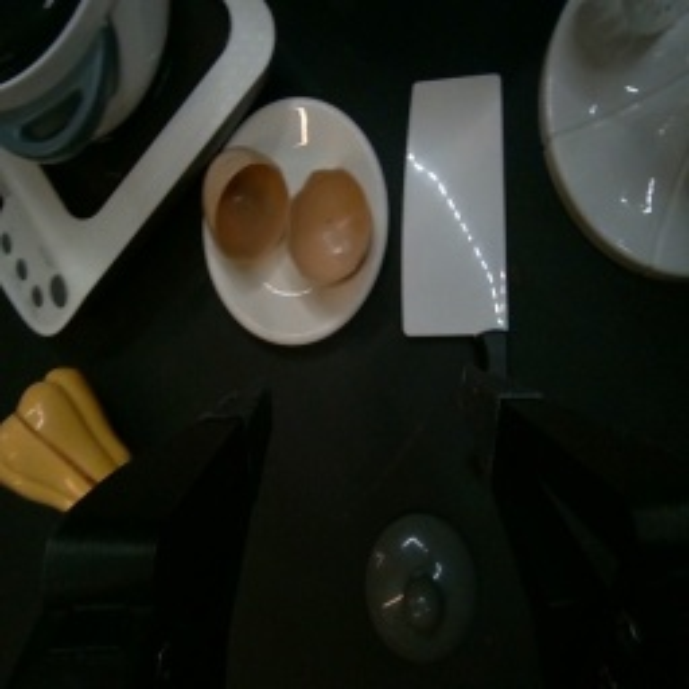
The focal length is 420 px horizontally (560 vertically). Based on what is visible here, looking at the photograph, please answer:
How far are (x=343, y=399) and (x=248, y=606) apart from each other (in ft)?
0.31

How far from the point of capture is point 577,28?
204 mm

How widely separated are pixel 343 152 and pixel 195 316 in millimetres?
101

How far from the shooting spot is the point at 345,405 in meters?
0.22

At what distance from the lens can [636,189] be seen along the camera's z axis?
199 mm

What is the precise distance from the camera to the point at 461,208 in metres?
0.21

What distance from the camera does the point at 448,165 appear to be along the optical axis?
213 mm

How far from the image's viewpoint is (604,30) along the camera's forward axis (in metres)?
0.20

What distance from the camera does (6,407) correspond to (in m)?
0.23

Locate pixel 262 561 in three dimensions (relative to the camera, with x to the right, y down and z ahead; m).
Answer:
(-0.044, 0.085, 0.218)

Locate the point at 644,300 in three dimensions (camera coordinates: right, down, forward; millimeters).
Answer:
(144, -15, 202)

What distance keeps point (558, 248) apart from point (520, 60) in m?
0.07

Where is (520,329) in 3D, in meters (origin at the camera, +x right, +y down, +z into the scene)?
(0.086, -0.005, 0.208)

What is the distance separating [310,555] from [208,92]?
17.5 cm

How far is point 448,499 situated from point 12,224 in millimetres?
236

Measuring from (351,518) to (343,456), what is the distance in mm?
24

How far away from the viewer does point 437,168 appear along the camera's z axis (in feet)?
0.70

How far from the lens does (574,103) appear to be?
0.20 metres
